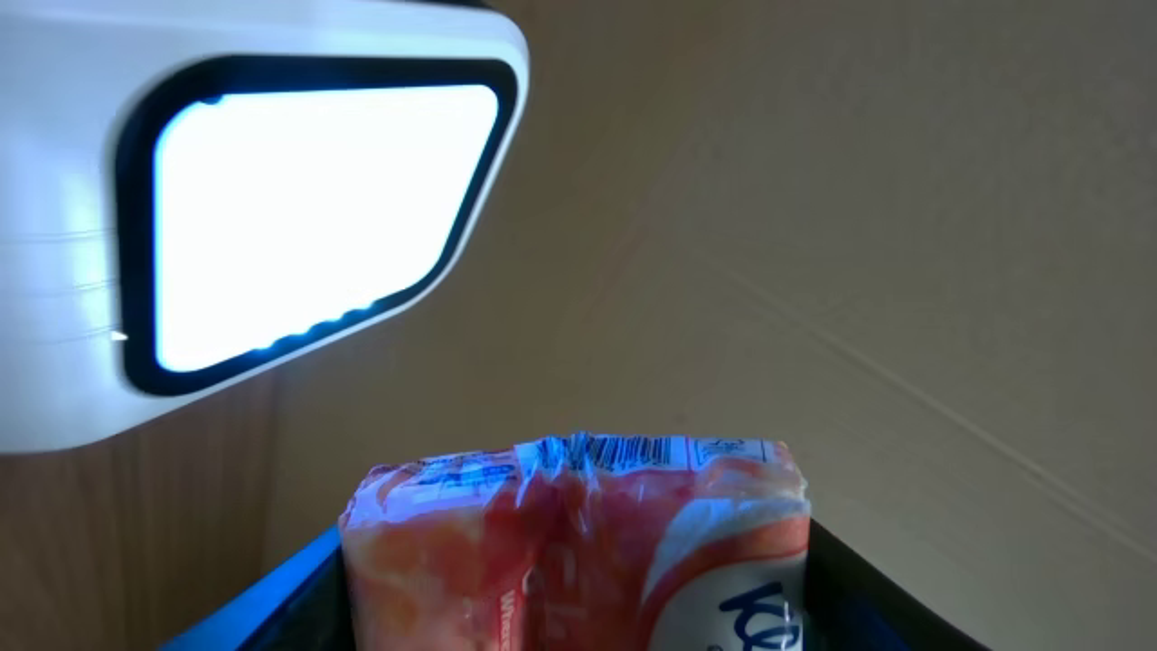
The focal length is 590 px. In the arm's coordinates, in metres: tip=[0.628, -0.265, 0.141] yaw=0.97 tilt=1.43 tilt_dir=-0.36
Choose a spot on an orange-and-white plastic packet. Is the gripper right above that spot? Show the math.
Orange-and-white plastic packet: pixel (579, 532)
Where the gripper would land: (110, 282)
Gap right in the picture ≈ 0.010 m
Gap up in the picture ≈ 0.018 m, ignoring height (the point only appears below the landing spot because of the viewpoint)
Picture right, in the arm's axes = (cos(yaw), sin(yaw)) = (cos(0.97), sin(0.97)) = (0.565, 0.825)
Picture up, in the arm's axes = (-sin(yaw), cos(yaw)) = (-0.825, 0.565)
Move = gap right · picture right + gap up · picture up = 0.010 · (0.565, 0.825) + 0.018 · (-0.825, 0.565) = (-0.009, 0.018) m
New position = tip + move = (0.628, -0.265) + (-0.009, 0.018) = (0.619, -0.247) m
Distance to move = √((-0.009)² + 0.018²) = 0.02012 m
Lined up (within 0.02 m)? 0.02012 ≥ 0.02, so no
